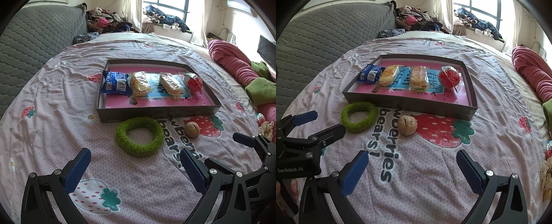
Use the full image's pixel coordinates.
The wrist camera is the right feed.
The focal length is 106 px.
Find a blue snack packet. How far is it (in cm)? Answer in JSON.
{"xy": [370, 74], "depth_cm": 25.2}
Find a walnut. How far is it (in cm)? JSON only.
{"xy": [407, 125], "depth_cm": 16.3}
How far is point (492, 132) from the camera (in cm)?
16.2
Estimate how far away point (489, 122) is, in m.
0.179
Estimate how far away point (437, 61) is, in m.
0.316
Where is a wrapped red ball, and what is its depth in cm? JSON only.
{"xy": [448, 77], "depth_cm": 19.7}
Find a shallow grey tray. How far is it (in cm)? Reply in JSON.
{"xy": [410, 103], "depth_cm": 19.5}
